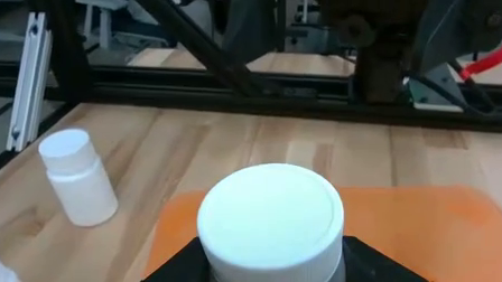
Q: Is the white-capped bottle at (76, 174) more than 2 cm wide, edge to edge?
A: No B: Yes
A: B
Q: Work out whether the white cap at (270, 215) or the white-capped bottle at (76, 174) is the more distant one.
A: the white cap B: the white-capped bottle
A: B
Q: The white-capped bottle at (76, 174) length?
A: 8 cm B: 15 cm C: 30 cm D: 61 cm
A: A
